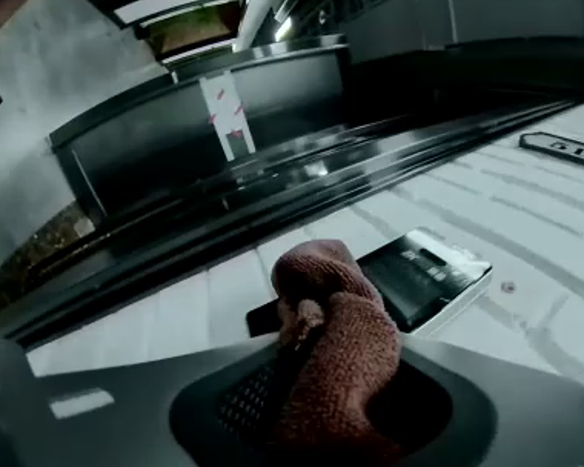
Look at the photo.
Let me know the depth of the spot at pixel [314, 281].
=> 11.1 centimetres
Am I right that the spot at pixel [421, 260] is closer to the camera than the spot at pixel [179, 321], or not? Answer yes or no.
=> yes
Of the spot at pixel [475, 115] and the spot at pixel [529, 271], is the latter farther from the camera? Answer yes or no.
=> no
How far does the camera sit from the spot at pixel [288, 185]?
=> 26.6 centimetres
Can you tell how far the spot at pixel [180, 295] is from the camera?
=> 23.4 centimetres
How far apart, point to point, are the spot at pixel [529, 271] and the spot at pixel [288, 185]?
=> 24.7 centimetres
